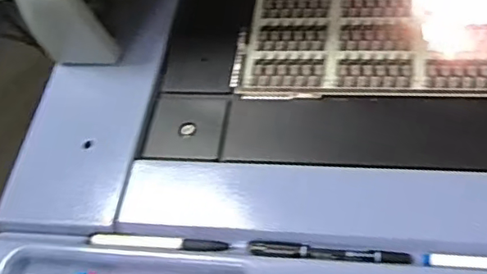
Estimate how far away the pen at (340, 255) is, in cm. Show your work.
Opposite edges: (248, 247), (412, 258)
Actual span across the line of sight ≈ 14.3 cm
Span in pixels = √((412 − 248)² + (258 − 247)²) = 164 px
Focal length ≈ 530 px
Depth = focal length × actual span / span in pixels = 530 × 14.3 / 164 = 46.2 cm
